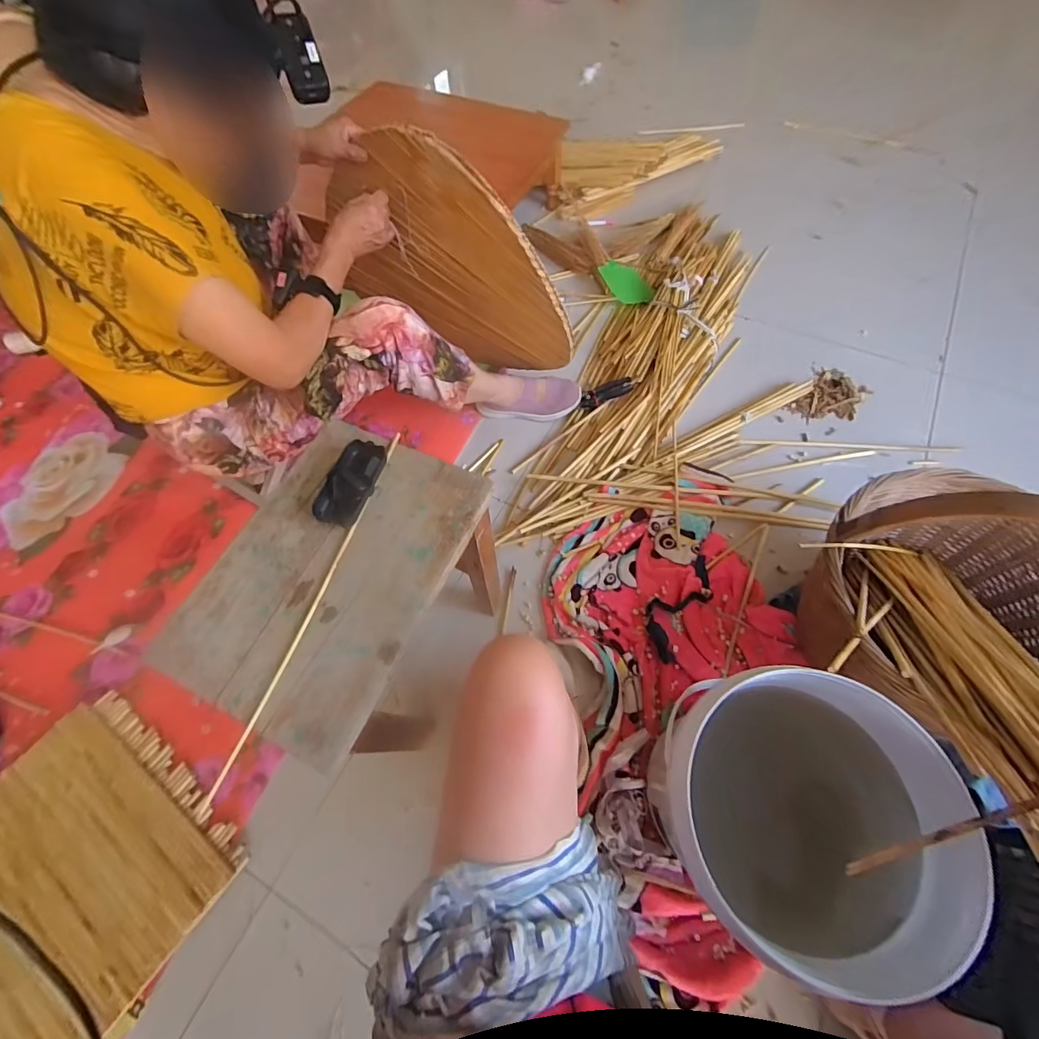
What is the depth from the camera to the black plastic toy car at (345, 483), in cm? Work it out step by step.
Edge pixels: (370, 441), (329, 524)
True size across the view ≈ 11.2 cm
Size in the image = sqrt((370 - 329)^2 + (524 - 441)^2) = 93 px
Focal length ≈ 470 px
Depth = focal length * true size / size in the image = 470 * 11.2 / 93 = 56.6 cm
